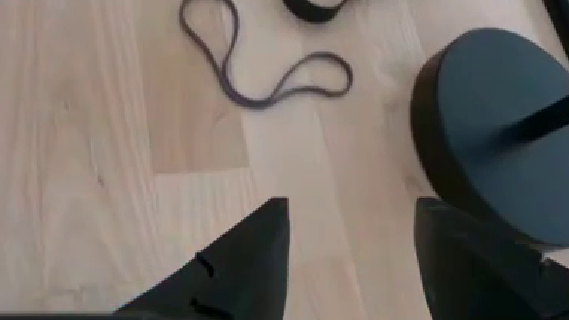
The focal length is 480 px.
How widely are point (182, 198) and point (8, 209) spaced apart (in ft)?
0.23

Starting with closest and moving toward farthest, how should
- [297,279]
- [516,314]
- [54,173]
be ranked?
[516,314] → [54,173] → [297,279]

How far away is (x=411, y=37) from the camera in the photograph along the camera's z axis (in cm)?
32.6

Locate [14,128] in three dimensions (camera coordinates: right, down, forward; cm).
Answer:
(-11.5, -1.4, 21.0)

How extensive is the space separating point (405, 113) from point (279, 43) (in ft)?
0.30

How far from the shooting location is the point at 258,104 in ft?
0.85

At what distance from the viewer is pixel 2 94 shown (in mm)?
212

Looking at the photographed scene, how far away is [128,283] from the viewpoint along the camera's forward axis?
8.15 inches

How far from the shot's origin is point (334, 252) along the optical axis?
0.25 meters

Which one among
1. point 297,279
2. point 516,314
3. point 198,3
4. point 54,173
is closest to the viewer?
point 516,314

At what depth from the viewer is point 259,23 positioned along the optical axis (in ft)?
0.92

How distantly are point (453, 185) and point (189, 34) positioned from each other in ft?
0.55

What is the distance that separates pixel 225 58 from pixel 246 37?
0.02 meters

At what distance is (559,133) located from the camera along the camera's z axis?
30.9 centimetres

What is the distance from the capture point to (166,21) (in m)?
0.26

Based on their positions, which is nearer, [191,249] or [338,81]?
[191,249]

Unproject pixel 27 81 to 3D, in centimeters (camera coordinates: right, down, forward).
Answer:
(-11.5, -3.6, 21.8)

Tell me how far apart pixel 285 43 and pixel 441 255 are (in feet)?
0.70

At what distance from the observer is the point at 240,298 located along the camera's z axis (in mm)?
64

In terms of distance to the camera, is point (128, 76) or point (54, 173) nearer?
point (54, 173)

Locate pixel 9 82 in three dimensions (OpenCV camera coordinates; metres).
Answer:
(-0.121, -0.034, 0.215)

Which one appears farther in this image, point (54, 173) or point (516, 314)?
point (54, 173)

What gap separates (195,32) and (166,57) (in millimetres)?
24
